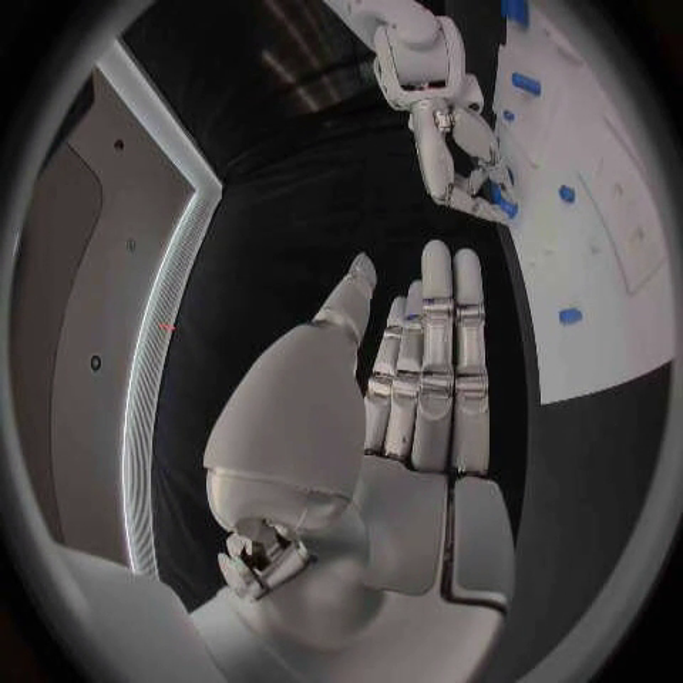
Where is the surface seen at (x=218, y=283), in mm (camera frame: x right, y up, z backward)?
(-739, 272, -980)

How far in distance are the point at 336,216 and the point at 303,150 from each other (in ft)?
2.385

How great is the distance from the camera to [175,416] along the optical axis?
86.5cm

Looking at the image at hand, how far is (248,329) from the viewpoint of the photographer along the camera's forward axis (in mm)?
818

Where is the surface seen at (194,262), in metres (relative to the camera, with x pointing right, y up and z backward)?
(-1.139, 0.481, -1.166)

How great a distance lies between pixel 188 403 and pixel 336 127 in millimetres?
1696

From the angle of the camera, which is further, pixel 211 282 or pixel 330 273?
pixel 211 282

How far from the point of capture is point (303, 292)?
2.549 feet

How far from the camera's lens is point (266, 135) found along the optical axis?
107.3 centimetres

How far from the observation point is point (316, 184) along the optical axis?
37.71 inches

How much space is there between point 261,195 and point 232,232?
0.274 m

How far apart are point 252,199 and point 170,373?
3.568 ft

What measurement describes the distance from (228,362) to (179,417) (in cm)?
49.3

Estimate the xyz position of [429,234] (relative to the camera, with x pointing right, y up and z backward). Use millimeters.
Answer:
(333, 341, -682)

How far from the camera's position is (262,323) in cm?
80.0

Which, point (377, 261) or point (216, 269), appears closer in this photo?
point (377, 261)

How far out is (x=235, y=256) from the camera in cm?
98.8

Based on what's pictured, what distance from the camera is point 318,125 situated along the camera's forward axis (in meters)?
1.059

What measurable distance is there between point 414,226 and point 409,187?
22.0 cm

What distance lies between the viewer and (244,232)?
1028mm

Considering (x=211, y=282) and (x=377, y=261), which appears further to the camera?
(x=211, y=282)
